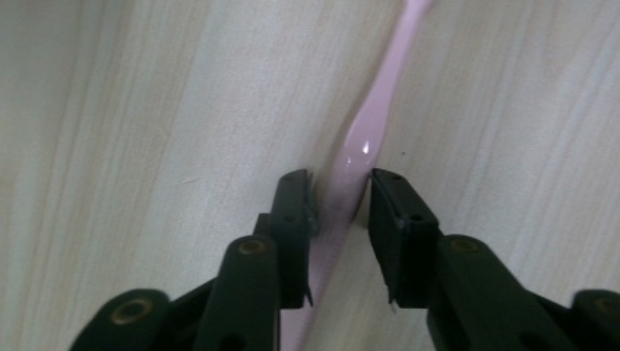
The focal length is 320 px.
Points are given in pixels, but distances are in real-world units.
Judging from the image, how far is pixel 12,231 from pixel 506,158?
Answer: ~17.8 centimetres.
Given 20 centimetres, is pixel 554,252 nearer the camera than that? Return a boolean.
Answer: True
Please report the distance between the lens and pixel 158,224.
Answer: ~11.3 centimetres.
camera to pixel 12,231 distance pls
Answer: ~11.4 centimetres.
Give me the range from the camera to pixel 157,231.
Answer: ~11.3 centimetres.
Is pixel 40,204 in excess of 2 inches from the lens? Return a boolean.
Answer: True
